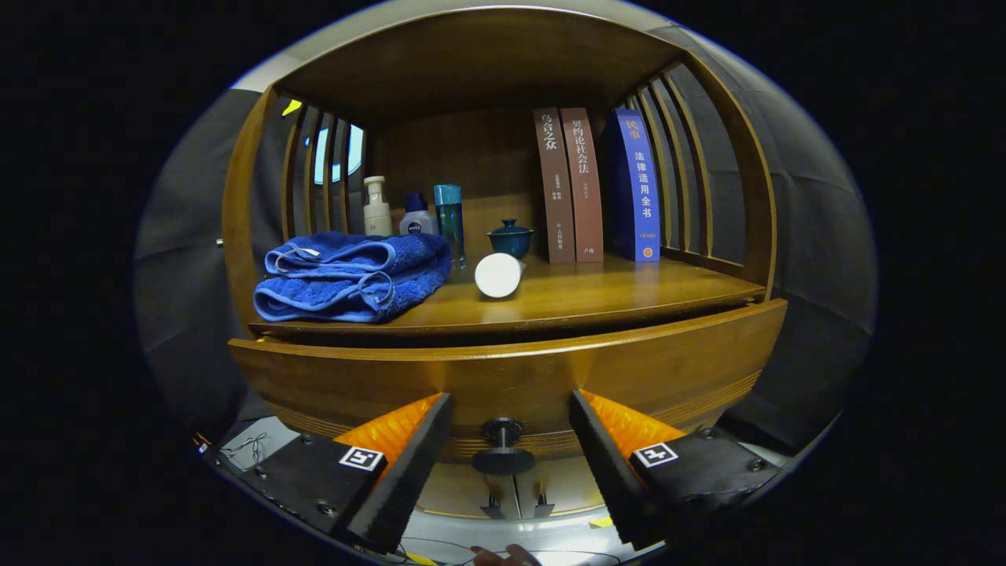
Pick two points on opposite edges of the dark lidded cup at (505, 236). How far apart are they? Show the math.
Real size: about 6.4 cm
Opposite edges: (490, 232), (530, 243)
Size in the image = sqrt((530 - 490)^2 + (243 - 232)^2) = 41 px
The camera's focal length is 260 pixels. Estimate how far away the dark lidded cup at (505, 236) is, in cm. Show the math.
Depth = focal length * real size / size in the image = 260 * 6.4 / 41 = 40.6 cm
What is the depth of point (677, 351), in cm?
12.8
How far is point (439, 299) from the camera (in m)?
0.219
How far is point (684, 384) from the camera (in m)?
0.134
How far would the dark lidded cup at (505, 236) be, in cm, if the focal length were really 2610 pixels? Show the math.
Depth = focal length * real size / size in the image = 2610 * 6.4 / 41 = 407.4 cm
